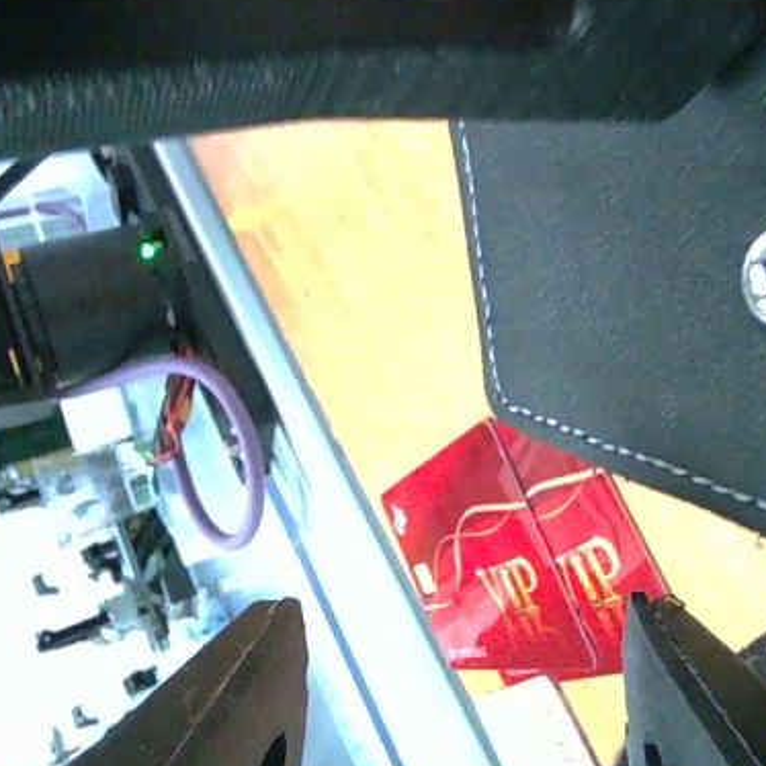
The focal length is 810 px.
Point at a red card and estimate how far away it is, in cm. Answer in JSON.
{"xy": [486, 576], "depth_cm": 19.0}
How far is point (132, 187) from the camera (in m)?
0.379
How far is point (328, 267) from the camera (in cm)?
22.3
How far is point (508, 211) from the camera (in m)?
0.103
